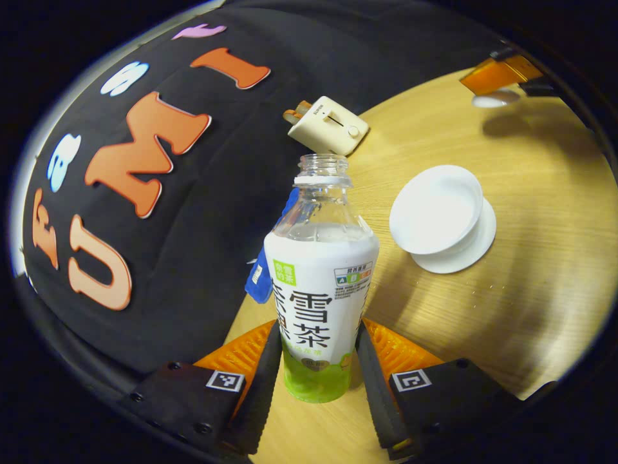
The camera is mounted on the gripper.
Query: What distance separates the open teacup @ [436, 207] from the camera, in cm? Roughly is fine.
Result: About 14 cm from the camera.
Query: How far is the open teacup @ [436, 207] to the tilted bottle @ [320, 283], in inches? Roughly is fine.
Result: Roughly 5 in.
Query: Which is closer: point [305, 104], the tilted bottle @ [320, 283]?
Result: The tilted bottle @ [320, 283] is closer to the camera.
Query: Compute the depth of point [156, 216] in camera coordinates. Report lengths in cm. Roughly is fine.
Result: Roughly 45 cm from the viewpoint.
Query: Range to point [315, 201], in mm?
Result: Point [315, 201] sits about 94 mm away.
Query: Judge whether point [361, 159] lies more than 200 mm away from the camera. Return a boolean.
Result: True
